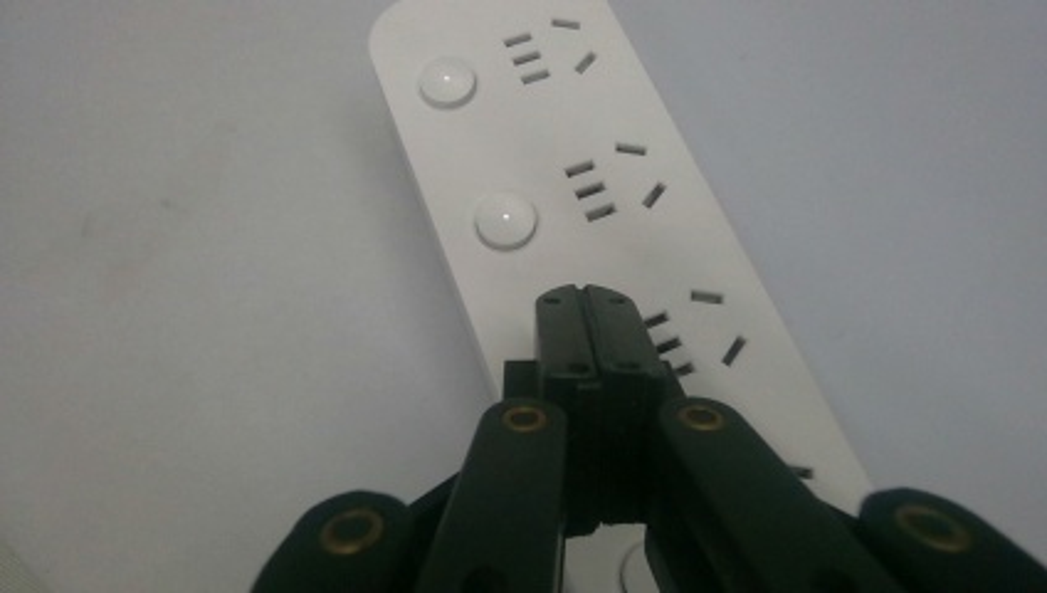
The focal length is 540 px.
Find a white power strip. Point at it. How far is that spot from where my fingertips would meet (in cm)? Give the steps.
Where the fingertips would meet: pixel (565, 327), depth ≈ 11.2 cm
White power strip: pixel (569, 198), depth ≈ 12.9 cm
Ahead = object depth - fingertip depth = 12.9 - 11.2 = 1.7 cm
Right of the fingertips ≈ 0.2 cm
Down from the fingertips ≈ -3.0 cm
Straight-line distance = sqrt(ahead^2 + right^2 + down^2) = sqrt(1.7^2 + 0.2^2 + (-3.0)^2) = 3.5 cm
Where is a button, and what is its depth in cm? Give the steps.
Position in the image: (448, 77)
Edge pixels: (421, 82), (475, 82)
Apparent size = 475 - 421 = 54 px
Physical size ≈ 1.4 cm
Distance from the camera = focal length * physical size / apparent size = 540 * 1.4 / 54 = 14.0 cm
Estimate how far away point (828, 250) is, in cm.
16.3
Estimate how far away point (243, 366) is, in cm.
14.8
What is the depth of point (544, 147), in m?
0.133
